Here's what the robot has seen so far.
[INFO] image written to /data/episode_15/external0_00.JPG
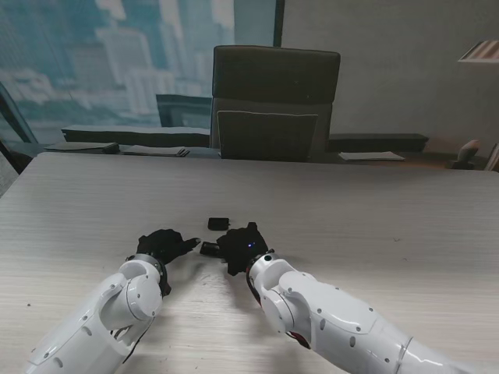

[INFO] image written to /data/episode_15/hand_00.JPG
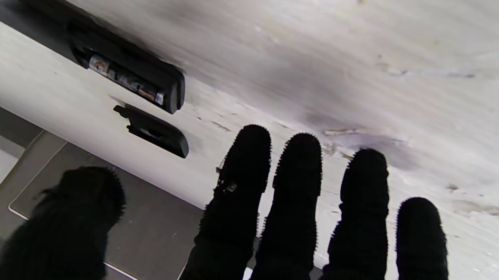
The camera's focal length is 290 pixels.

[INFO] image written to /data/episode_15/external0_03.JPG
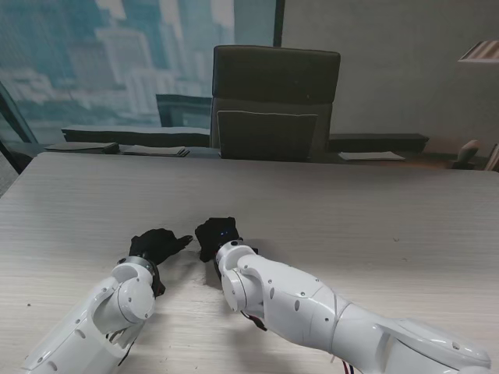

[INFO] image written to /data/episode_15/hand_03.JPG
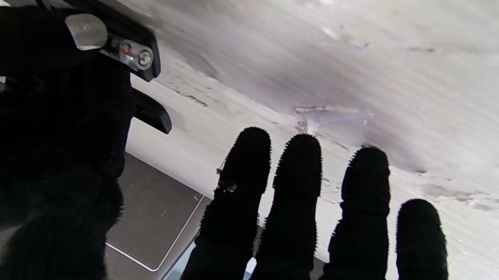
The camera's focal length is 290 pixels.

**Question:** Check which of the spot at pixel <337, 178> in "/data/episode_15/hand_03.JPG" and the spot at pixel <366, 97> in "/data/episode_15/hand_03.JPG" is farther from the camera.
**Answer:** the spot at pixel <337, 178> in "/data/episode_15/hand_03.JPG"

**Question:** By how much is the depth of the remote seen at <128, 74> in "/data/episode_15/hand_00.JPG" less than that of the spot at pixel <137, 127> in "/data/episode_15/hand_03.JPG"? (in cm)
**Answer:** 14.1 centimeters

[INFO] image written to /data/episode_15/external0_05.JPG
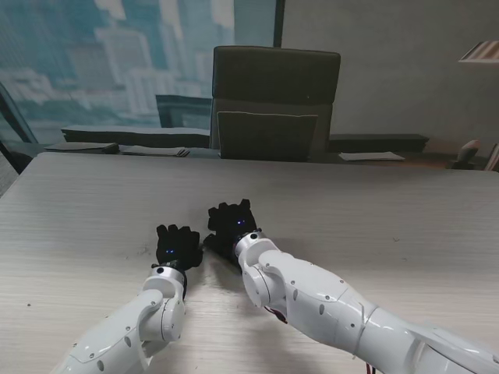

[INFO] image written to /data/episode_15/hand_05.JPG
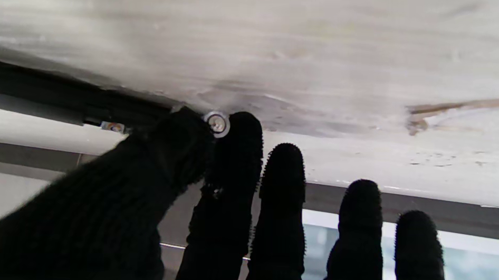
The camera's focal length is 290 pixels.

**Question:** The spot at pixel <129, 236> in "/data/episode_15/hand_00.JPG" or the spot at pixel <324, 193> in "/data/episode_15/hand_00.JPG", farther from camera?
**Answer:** the spot at pixel <129, 236> in "/data/episode_15/hand_00.JPG"

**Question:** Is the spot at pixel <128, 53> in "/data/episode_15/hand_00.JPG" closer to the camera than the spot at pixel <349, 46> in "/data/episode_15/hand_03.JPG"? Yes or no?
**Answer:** no

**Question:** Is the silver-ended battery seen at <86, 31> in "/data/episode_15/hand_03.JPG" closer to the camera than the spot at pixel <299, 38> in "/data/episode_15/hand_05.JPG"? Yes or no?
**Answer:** no

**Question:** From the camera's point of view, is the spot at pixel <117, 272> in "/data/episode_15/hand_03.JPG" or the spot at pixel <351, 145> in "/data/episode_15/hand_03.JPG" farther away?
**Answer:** the spot at pixel <117, 272> in "/data/episode_15/hand_03.JPG"

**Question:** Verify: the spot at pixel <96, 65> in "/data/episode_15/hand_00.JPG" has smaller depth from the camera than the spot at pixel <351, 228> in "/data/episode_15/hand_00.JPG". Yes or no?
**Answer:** no

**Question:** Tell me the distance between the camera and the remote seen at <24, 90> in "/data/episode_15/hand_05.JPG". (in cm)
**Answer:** 10.9 centimeters

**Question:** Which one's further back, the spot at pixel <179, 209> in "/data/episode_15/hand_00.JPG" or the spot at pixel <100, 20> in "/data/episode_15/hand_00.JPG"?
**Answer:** the spot at pixel <179, 209> in "/data/episode_15/hand_00.JPG"

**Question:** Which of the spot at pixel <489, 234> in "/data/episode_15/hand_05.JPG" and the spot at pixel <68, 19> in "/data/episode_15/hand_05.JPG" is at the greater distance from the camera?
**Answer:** the spot at pixel <489, 234> in "/data/episode_15/hand_05.JPG"

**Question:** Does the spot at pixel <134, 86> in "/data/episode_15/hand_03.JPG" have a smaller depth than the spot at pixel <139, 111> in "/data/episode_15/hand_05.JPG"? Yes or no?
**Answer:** no

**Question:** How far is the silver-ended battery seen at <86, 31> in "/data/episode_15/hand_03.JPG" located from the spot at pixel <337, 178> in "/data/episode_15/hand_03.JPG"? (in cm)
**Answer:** 13.9 centimeters

